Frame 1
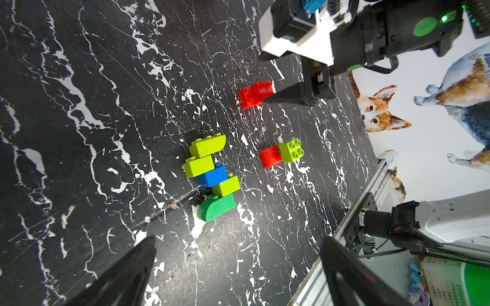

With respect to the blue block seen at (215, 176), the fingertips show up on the right side of the frame.
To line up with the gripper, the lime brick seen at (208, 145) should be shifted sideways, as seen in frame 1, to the right.
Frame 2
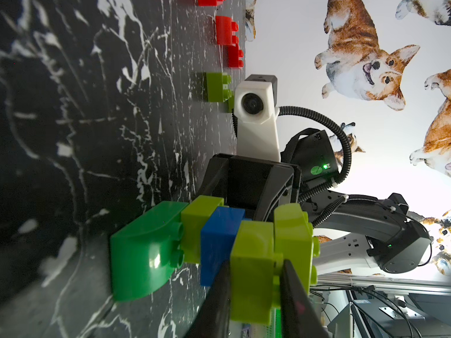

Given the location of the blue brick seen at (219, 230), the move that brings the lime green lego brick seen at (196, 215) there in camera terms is 1.6 cm to the right, 0.5 cm down and 1.1 cm back.
